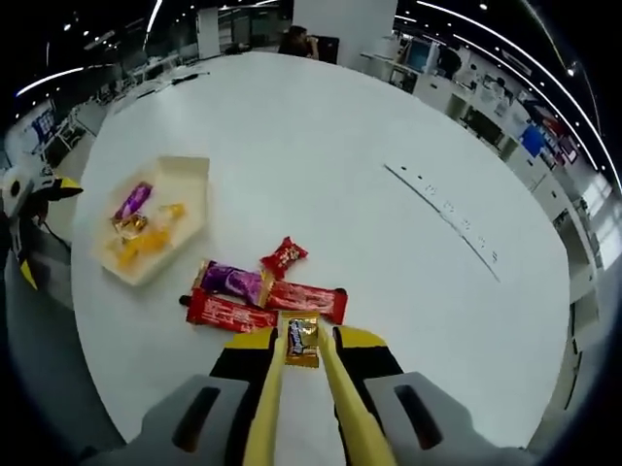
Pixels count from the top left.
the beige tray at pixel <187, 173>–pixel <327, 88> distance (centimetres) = 52
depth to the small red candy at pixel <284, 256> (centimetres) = 21
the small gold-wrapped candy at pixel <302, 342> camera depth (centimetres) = 12
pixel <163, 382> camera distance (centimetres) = 13
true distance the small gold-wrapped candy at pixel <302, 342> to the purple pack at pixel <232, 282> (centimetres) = 10
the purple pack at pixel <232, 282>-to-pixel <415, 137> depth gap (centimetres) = 22
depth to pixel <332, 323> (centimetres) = 19
